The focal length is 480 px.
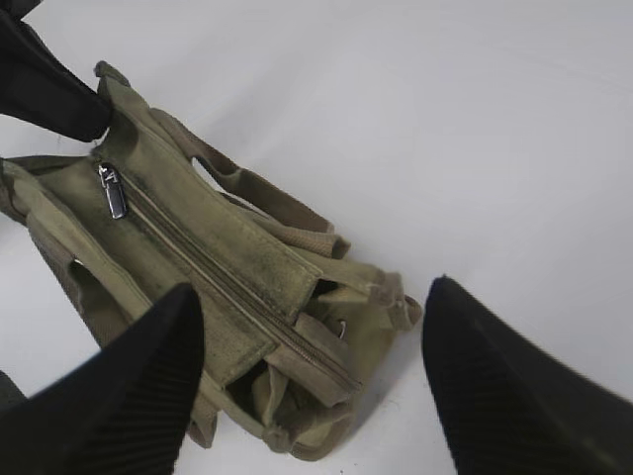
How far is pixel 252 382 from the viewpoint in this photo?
0.214m

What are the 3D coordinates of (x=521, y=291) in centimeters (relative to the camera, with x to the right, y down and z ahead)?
(16.3, 5.8, 39.3)

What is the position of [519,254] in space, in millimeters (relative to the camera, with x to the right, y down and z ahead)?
(167, 29, 407)

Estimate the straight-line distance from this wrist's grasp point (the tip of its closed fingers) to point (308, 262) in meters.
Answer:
0.092

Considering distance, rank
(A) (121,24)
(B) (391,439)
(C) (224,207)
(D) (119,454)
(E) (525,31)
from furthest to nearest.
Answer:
1. (A) (121,24)
2. (E) (525,31)
3. (B) (391,439)
4. (C) (224,207)
5. (D) (119,454)

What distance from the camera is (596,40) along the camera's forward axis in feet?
1.536

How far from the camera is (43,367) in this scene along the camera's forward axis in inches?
17.50

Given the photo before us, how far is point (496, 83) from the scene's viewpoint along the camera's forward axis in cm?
47.3

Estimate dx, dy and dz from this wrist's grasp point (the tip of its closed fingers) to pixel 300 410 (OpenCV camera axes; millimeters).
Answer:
(-7, 59, 96)

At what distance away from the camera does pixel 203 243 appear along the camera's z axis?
9.27 inches

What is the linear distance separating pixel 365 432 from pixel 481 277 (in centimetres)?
15.5

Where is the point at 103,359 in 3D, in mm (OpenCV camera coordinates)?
(-37, 24, 85)

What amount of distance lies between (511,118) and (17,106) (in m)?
0.391

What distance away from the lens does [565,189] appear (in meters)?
0.415

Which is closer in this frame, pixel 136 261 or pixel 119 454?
pixel 119 454

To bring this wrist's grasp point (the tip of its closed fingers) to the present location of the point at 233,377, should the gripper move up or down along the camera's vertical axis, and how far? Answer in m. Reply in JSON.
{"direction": "down", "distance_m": 0.040}

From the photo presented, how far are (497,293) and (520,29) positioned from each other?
27.9 centimetres

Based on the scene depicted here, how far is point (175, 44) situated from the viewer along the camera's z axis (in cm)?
60.0

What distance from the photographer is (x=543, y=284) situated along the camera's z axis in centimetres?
39.2

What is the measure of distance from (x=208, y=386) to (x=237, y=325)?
0.094ft

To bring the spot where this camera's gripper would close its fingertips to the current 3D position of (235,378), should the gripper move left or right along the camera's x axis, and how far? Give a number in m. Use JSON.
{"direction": "left", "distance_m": 0.033}

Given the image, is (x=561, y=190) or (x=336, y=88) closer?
(x=561, y=190)

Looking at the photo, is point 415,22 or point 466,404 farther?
point 415,22

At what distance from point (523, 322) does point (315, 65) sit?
333 millimetres

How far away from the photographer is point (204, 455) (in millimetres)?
385

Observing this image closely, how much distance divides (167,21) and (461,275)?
48.3 cm

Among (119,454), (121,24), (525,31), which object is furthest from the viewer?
(121,24)
